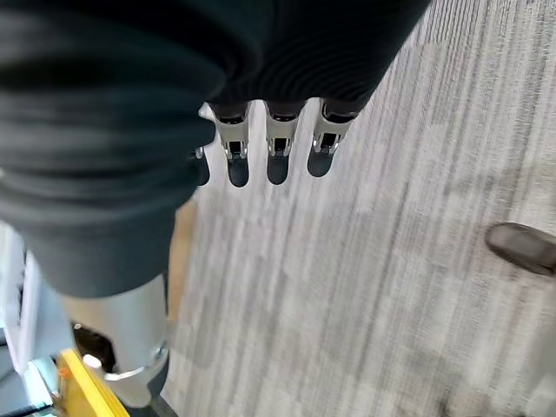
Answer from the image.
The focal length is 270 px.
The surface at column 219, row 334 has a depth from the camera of 33 in.
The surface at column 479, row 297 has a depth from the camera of 18 in.
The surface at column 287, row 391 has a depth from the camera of 27 in.
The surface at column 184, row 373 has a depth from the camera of 36 in.
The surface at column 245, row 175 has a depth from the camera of 7 in.
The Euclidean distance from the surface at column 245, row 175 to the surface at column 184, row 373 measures 37 in.
